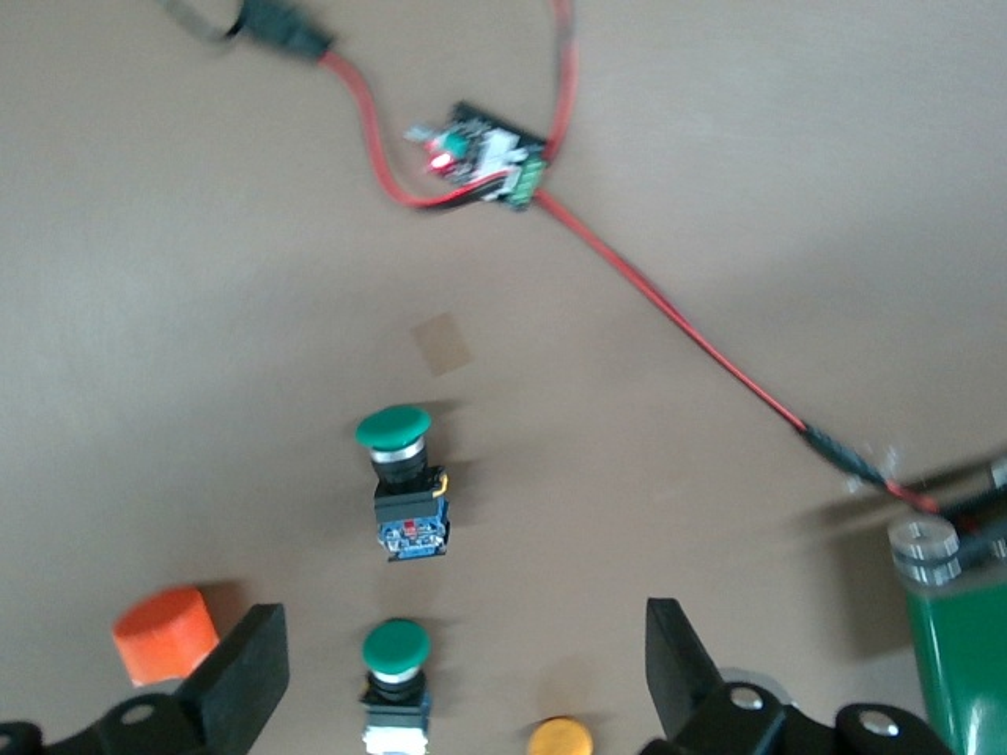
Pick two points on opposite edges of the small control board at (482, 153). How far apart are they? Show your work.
Real size ≈ 6.0 cm
Endpoints: (426, 126), (539, 182)
Apparent size = sqrt((539 - 426)^2 + (182 - 126)^2) = 126 px
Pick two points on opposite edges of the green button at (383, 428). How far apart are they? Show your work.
Real size ≈ 3.7 cm
Endpoints: (357, 428), (428, 428)
Apparent size = 428 - 357 = 71 px
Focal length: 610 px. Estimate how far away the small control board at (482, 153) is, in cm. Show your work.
Distance = focal length * real size / apparent size = 610 * 6.0 / 126 = 29.0 cm
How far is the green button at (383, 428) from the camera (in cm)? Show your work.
Distance = focal length * real size / apparent size = 610 * 3.7 / 71 = 31.8 cm
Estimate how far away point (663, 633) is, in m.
0.13
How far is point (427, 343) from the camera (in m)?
0.32
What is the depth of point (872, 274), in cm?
31.1
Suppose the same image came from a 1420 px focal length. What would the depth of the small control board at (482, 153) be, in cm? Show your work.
Distance = focal length * real size / apparent size = 1420 * 6.0 / 126 = 67.6 cm
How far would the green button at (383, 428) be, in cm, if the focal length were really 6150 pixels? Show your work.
Distance = focal length * real size / apparent size = 6150 * 3.7 / 71 = 320.5 cm
